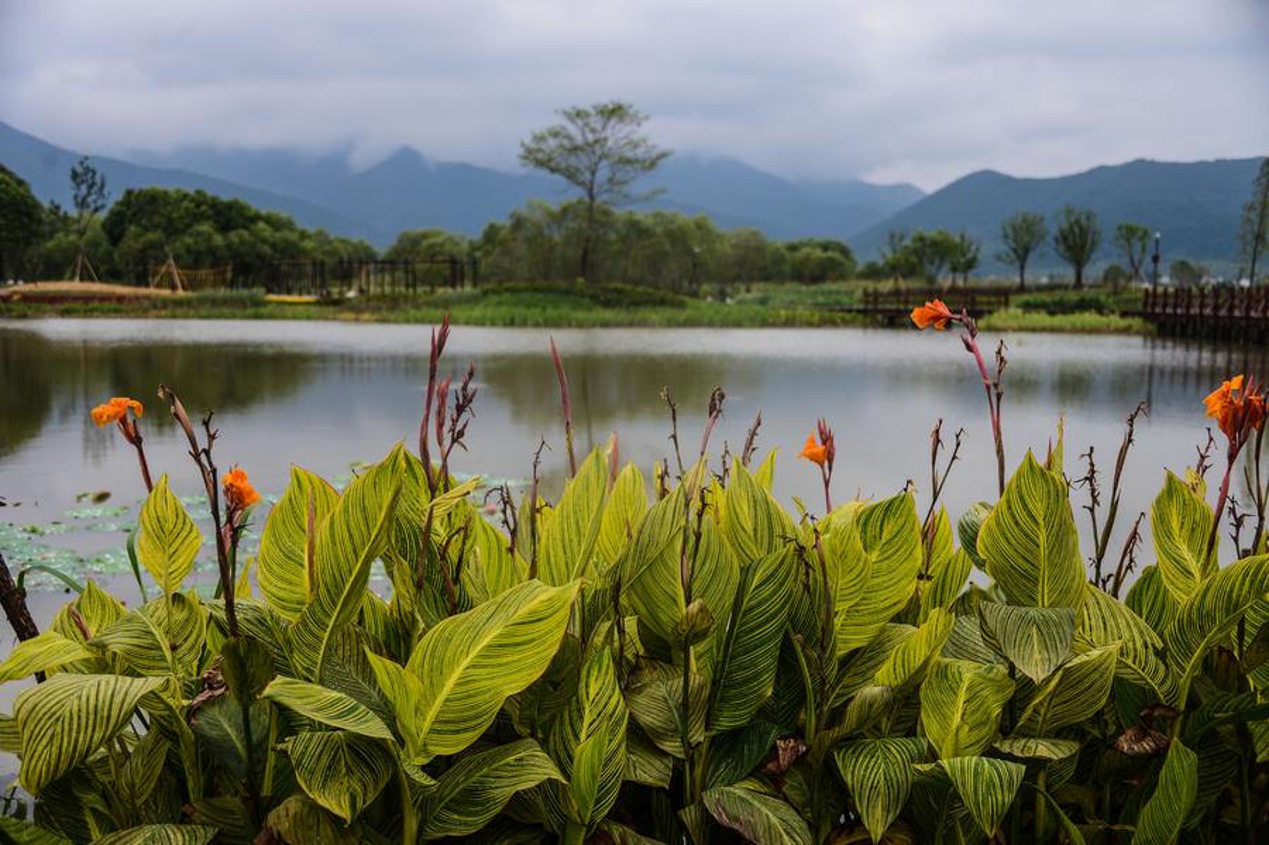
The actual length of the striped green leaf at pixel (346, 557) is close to 38 centimeters.
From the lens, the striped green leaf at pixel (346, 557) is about 217 centimeters away.
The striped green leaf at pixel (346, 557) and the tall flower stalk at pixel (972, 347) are 103 centimeters apart.
